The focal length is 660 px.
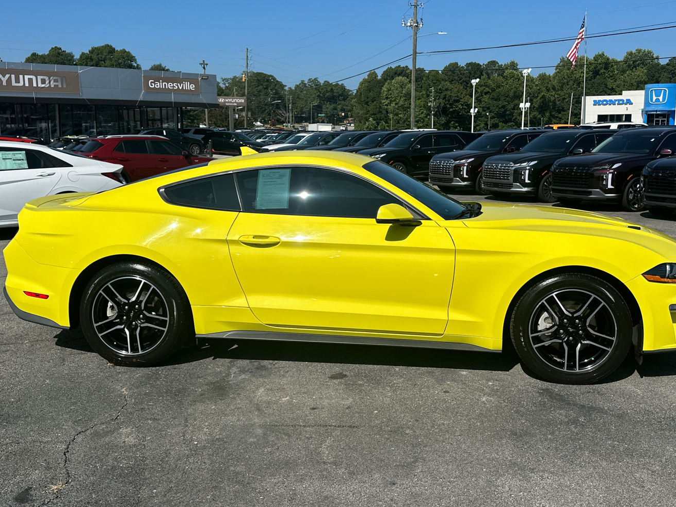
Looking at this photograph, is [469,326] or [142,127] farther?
[142,127]

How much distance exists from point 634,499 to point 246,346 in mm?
3112

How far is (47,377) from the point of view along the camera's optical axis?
15.3ft

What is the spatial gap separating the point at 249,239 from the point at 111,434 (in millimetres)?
1475

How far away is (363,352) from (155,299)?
158cm

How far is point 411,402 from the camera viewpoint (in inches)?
162

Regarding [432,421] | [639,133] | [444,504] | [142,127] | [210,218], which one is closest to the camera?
[444,504]

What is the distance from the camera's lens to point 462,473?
3.26 meters

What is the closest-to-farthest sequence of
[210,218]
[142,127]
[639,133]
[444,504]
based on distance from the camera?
[444,504]
[210,218]
[639,133]
[142,127]

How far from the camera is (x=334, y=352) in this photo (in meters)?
5.08

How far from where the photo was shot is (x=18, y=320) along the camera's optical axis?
6074mm

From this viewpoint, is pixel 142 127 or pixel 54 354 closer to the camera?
pixel 54 354

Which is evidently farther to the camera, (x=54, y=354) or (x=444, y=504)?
(x=54, y=354)

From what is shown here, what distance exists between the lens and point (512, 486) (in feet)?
10.3

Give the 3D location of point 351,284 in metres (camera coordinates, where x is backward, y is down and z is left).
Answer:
(-4.39, 0.20, -0.09)

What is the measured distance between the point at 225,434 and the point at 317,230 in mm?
1439

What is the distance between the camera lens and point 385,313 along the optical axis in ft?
14.4

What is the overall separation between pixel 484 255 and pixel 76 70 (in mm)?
41546

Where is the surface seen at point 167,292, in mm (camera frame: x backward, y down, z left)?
(-4600, 265, 1171)

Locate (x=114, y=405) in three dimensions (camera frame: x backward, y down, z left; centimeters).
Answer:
(-416, 93, 138)

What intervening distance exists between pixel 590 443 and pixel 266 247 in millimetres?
2315

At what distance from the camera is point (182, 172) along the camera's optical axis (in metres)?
4.90

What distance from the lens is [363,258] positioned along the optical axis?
14.3 ft
